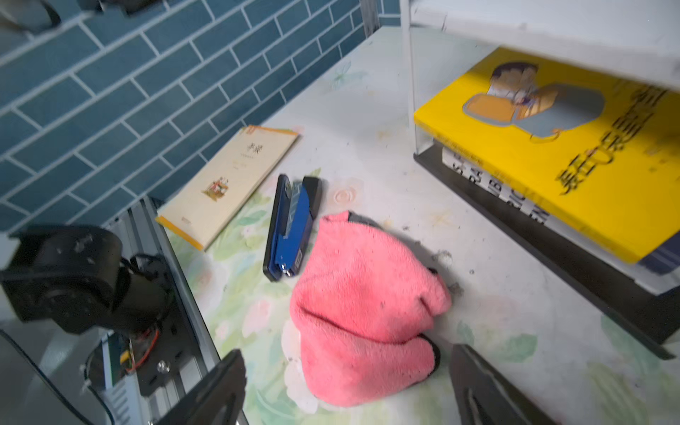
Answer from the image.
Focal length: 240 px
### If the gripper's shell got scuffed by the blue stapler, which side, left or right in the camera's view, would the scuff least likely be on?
right

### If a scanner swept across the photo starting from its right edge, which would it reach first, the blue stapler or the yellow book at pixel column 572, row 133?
the yellow book

